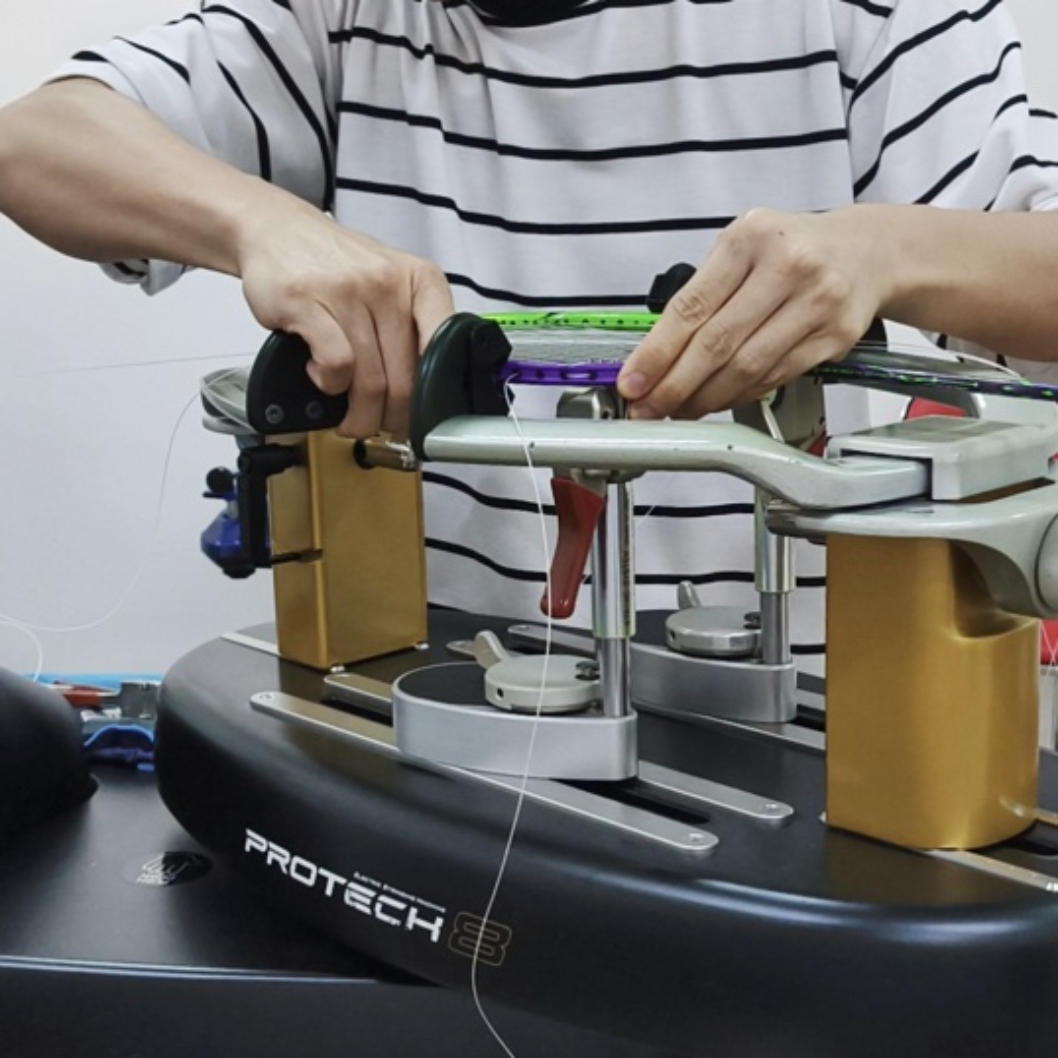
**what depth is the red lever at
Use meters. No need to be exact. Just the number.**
1.3

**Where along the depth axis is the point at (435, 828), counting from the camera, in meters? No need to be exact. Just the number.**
1.3

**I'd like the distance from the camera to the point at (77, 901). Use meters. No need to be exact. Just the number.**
1.4

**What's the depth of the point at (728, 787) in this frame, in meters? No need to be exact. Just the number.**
1.3

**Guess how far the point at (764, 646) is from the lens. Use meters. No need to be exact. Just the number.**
1.4

